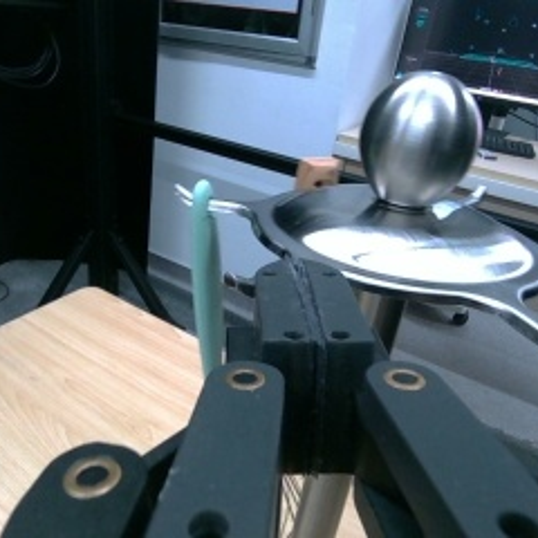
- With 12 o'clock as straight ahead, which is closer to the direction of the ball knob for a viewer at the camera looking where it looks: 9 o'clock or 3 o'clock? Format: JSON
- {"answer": "3 o'clock"}
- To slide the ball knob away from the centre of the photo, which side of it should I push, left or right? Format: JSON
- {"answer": "left"}
